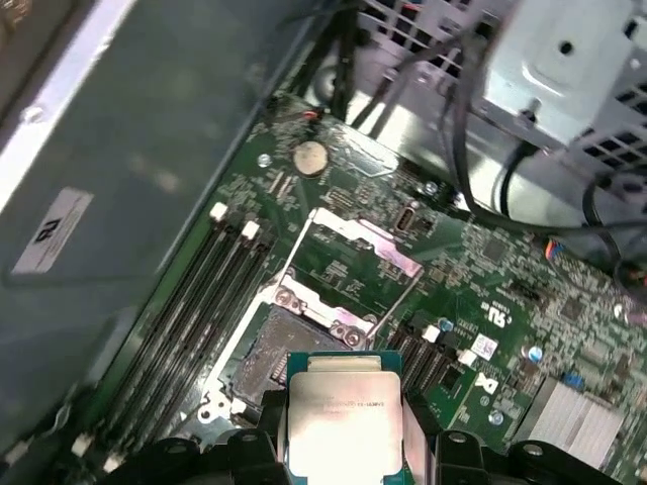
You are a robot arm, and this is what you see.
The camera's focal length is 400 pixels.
Measured from the camera, the cpu at (344, 409) is 15.1 centimeters away.
Measured in 3D, the distance from the cpu at (344, 409) to the spot at pixel (199, 187) is 14.1 centimeters.
In this image, the depth of the spot at pixel (124, 288) is roughly 20.1 centimeters.
Between the spot at pixel (124, 288) and the spot at pixel (559, 211), the distance is 26.0 centimeters.
The depth of the spot at pixel (88, 254) is 15.3 centimeters.
The estimated depth of the spot at pixel (639, 155) from the camera is 22.5 centimeters.
Along the camera's viewing axis, the spot at pixel (199, 187) is 22.2 centimeters out.
The distance from the camera to the spot at pixel (146, 442) comes out to 22.9 centimeters.
